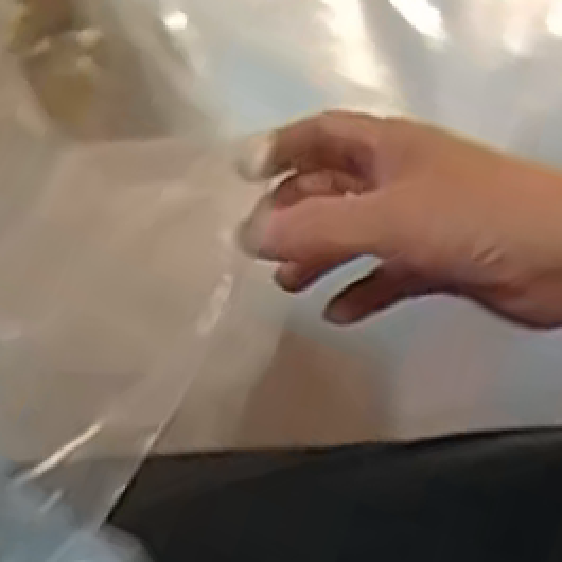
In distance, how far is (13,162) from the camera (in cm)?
65.7

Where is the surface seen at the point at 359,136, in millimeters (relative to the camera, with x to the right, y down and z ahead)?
(31, -57, 490)

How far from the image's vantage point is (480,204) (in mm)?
437

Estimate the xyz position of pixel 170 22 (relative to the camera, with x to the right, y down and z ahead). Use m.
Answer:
(-0.080, -0.187, 0.906)

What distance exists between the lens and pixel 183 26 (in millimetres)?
903

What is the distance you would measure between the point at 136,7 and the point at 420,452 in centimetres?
55.2

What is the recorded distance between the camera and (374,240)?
448 mm

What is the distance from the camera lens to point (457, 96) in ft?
3.01

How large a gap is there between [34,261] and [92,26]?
36.5 centimetres

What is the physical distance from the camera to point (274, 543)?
45.1cm

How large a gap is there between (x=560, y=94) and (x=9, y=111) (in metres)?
0.42

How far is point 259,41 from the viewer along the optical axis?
929mm

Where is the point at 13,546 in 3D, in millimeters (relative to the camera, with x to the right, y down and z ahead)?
(-66, 66, 315)

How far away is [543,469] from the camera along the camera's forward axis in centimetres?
46.8

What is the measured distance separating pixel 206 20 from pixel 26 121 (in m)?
0.27

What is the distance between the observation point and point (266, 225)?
45.8 centimetres
